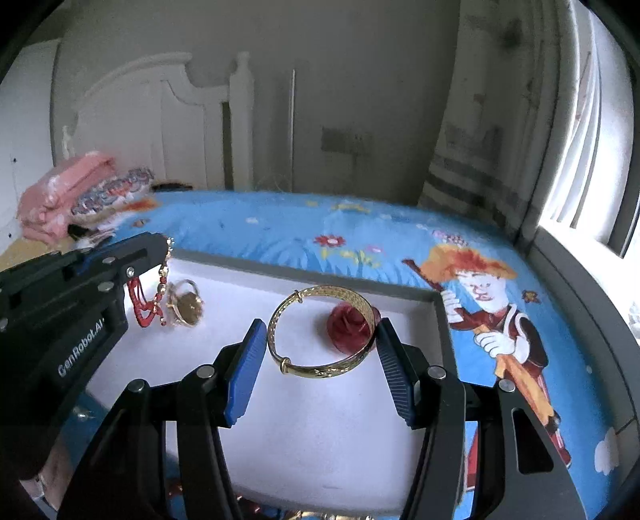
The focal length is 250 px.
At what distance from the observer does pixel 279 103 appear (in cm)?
74.6

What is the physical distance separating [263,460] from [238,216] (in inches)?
13.49

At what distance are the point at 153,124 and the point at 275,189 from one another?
0.69 m

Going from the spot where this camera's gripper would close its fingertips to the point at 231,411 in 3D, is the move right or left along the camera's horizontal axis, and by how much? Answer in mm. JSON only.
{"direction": "left", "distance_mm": 31}

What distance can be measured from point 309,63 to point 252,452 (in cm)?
97.8

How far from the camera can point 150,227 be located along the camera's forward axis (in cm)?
33.2

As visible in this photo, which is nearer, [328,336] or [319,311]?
[328,336]

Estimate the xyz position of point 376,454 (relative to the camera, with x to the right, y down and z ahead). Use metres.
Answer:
(0.033, 0.117, 0.116)

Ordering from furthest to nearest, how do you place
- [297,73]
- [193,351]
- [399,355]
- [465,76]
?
[297,73] > [465,76] > [193,351] > [399,355]

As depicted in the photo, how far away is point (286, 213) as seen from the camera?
38.7cm

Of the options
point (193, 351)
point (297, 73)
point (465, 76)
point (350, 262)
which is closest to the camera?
point (193, 351)

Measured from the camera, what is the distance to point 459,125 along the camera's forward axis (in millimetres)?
485

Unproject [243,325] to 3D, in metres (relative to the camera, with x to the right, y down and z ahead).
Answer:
(-0.066, 0.052, 0.196)

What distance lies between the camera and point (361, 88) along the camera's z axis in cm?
69.0

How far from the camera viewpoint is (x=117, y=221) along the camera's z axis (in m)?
0.35

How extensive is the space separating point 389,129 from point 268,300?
0.80 m

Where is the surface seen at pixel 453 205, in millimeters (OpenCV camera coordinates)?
(334, -151, 551)

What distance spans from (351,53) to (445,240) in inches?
29.28

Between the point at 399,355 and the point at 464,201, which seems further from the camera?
the point at 464,201

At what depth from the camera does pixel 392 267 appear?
28.5 centimetres

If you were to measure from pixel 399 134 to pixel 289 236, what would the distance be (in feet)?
2.26

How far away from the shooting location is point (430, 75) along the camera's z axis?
24.02 inches

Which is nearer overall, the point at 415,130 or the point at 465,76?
the point at 465,76

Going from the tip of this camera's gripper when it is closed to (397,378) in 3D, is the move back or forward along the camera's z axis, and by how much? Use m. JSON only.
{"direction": "back", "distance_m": 0.048}

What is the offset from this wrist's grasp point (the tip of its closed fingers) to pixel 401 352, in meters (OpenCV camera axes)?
(0.030, -0.002, -0.040)

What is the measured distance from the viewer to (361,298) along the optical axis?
13.8 cm

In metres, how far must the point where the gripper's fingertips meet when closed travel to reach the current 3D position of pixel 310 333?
0.07
